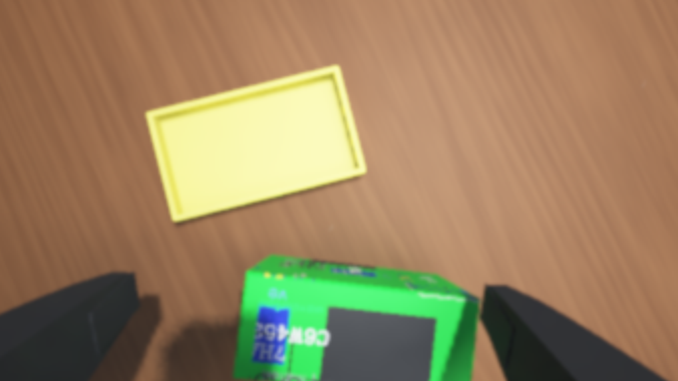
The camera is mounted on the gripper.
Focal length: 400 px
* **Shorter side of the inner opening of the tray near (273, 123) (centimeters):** 4.5
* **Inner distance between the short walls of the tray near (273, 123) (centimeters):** 8.2
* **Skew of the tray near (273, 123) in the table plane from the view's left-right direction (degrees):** 15
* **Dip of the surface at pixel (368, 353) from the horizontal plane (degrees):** 0
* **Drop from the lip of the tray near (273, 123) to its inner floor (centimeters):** 0.8
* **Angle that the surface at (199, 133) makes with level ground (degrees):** 0
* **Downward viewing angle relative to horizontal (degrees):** 86
